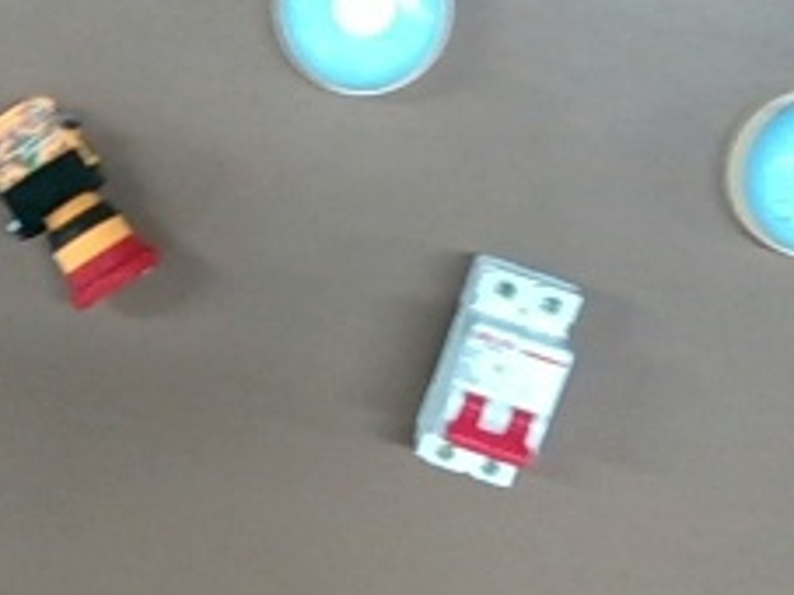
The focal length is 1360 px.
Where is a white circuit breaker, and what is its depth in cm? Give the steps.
Pixel: (505, 362)
Edge pixels: (444, 353), (563, 394)
Apparent size = √((563 − 444)² + (394 − 353)²) = 126 px
Real size ≈ 4.4 cm
Depth = focal length × real size / apparent size = 1360 × 4.4 / 126 = 47.5 cm
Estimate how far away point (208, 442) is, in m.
0.546
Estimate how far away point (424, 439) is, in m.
0.504
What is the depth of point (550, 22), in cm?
50.6
